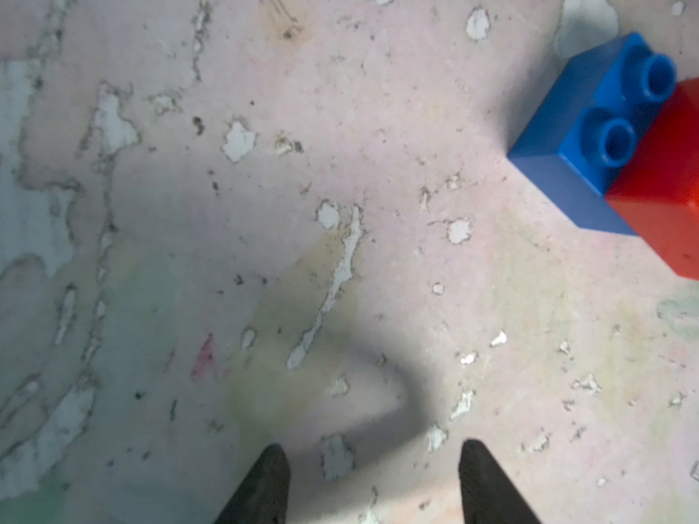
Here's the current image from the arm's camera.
forward gap from the fingertips along the tool axis to the blue brick (centimeters) = 2.5
offset from gripper axis to the blue brick (centimeters) = 5.2 right, 7.5 up
